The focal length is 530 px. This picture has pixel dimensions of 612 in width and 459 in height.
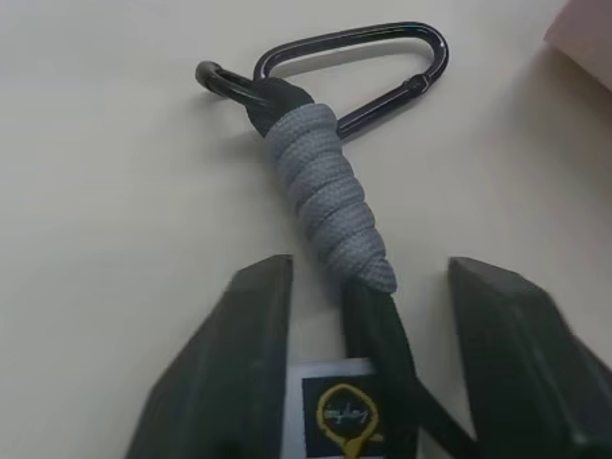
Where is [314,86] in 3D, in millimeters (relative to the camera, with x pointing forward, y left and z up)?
(117, -2, 31)

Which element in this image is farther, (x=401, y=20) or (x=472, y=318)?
(x=401, y=20)

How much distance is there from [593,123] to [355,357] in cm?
7.3

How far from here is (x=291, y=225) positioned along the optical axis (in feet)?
0.344

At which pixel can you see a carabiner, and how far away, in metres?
[353,66], 0.119 metres

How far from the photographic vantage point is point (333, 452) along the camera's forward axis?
8.6 cm

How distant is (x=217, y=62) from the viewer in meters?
0.120

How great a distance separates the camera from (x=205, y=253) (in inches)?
4.14

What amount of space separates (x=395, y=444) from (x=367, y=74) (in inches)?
3.04

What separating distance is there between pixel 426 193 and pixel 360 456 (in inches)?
2.01

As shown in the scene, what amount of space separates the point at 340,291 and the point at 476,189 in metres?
0.035

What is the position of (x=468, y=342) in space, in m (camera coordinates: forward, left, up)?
(0.087, -0.027, -0.019)

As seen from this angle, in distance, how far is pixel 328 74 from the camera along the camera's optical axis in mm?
118

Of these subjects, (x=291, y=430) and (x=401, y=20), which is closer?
(x=291, y=430)

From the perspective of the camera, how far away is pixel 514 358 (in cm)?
6.9

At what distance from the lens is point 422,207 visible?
10.4 cm

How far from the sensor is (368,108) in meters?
0.109
